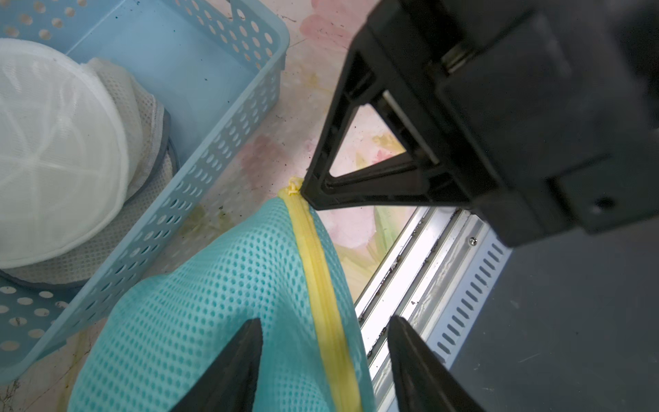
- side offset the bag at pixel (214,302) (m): 0.045 left
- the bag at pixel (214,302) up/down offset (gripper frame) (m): 0.011 up
